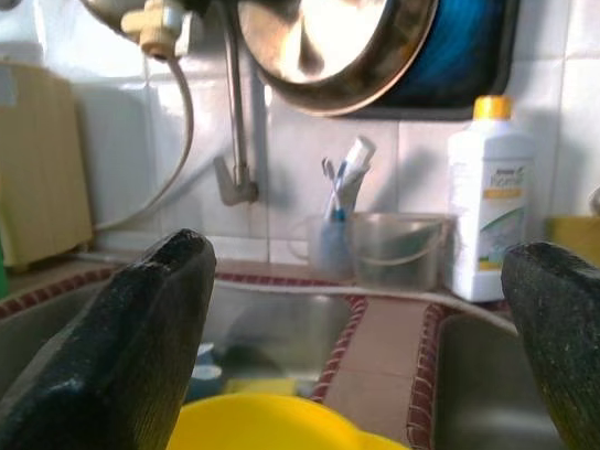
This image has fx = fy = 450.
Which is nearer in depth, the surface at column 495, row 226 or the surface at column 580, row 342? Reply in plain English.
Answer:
That would be the surface at column 580, row 342.
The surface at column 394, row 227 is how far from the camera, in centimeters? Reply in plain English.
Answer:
It's roughly 48.2 cm from the lens.
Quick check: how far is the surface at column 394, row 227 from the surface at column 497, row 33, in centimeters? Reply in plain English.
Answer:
They're about 24.0 cm apart.
